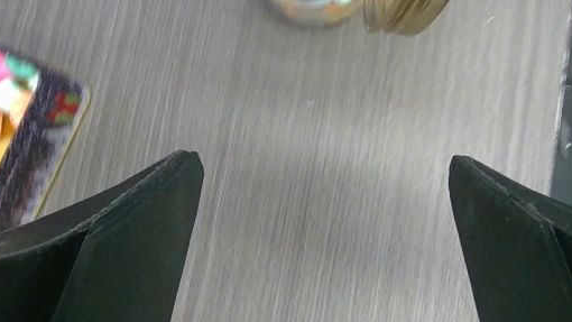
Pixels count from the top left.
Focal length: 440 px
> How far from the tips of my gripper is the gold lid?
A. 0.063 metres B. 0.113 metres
A. 0.063 metres
